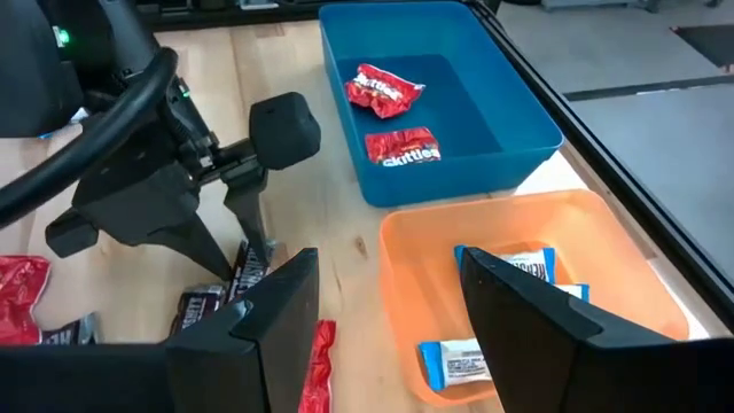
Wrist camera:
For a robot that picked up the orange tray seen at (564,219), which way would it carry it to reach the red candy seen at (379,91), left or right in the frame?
Left
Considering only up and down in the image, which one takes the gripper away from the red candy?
Down
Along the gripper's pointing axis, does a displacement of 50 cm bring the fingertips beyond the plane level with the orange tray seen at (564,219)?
Yes
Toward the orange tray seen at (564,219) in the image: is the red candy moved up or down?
Down
